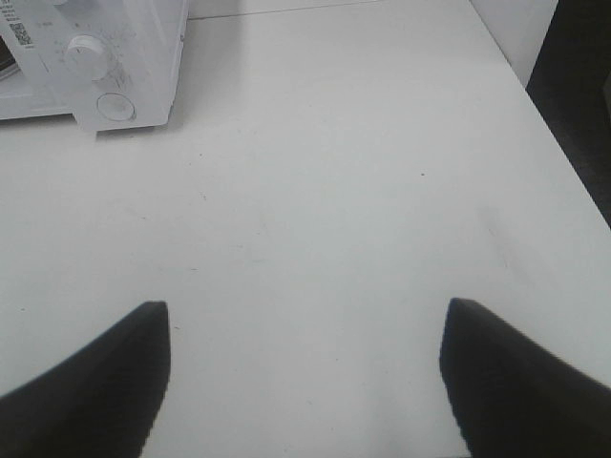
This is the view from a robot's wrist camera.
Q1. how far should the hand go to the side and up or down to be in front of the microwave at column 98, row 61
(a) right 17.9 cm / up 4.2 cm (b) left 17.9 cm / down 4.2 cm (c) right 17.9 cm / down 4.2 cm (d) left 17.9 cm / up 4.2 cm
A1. d

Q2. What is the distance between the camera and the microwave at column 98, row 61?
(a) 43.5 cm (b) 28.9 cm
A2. a

